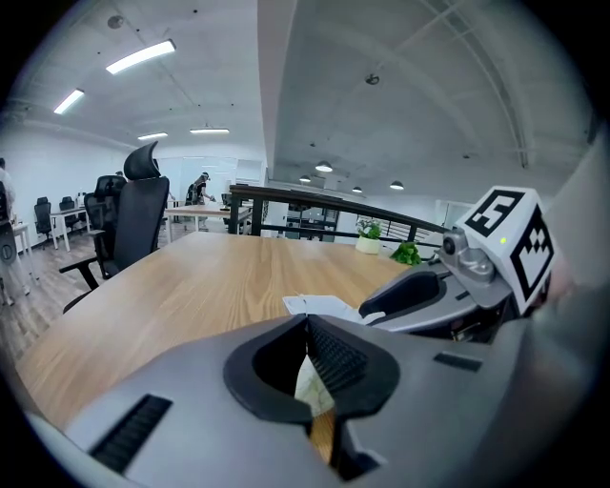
Quick one: depth of the spot at (270,214) (cm)? A rough figure will do.
720 cm
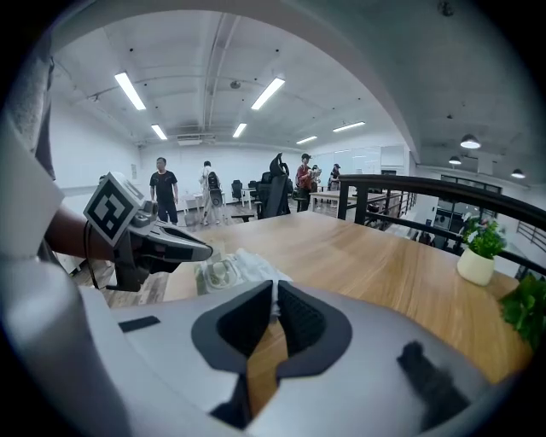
Quick one: depth of the pack located at (217,275) (cm)? A rough figure will do.
20 cm
